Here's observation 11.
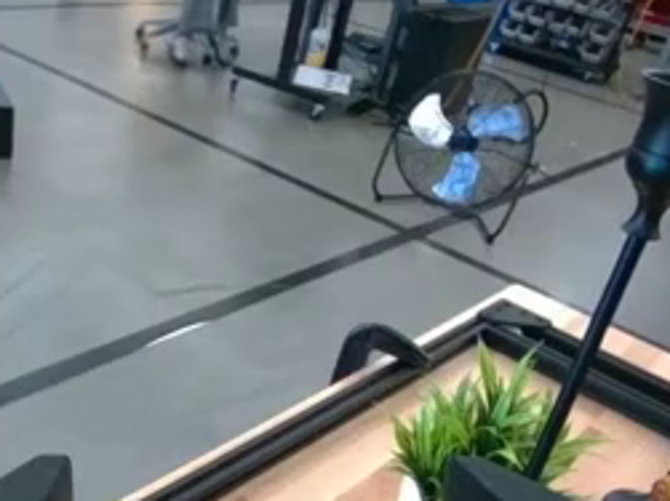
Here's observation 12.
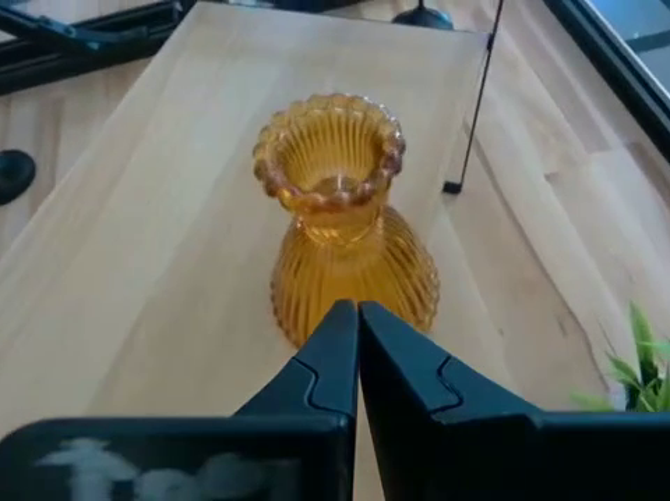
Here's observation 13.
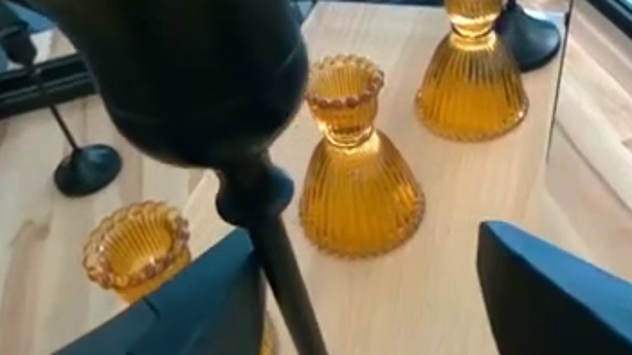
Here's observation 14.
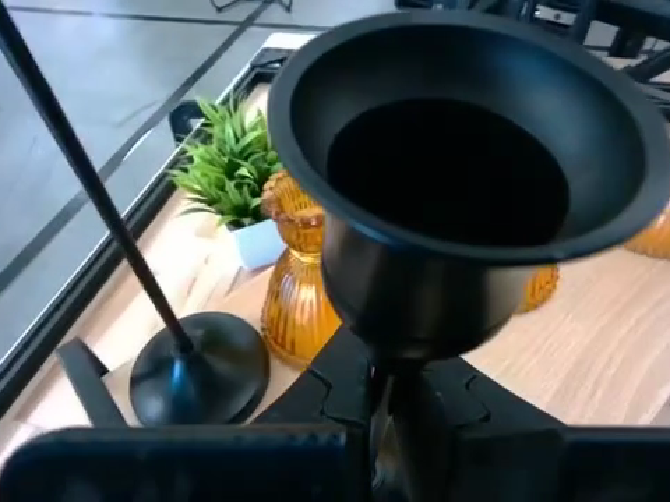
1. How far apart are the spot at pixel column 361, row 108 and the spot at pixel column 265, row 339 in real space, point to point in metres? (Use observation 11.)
That's roughly 2.62 meters.
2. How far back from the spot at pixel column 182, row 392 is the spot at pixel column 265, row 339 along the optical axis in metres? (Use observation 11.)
0.37 meters, approximately.
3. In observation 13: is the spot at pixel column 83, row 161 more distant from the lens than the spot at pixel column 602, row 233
Yes.
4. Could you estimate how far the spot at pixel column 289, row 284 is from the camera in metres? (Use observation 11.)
Approximately 3.05 meters.
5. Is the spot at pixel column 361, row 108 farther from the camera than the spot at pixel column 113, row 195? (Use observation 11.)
Yes.
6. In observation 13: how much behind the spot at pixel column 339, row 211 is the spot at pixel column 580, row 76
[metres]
By about 0.30 meters.
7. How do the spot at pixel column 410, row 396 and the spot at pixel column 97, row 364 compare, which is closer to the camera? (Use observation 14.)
The spot at pixel column 410, row 396, by the look of it.
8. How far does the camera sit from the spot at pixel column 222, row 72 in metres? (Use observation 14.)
2.74 meters or so.
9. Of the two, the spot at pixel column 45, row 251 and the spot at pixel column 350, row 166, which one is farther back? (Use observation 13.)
It's the spot at pixel column 45, row 251.
